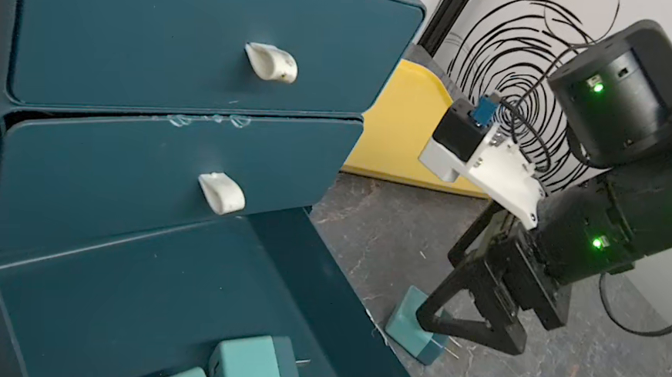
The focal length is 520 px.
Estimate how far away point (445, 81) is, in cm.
87.9
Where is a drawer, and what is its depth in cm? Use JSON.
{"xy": [140, 11], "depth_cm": 19.0}
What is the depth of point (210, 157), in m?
0.260
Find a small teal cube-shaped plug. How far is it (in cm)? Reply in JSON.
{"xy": [253, 367], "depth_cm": 30.2}
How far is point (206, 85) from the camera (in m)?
0.232
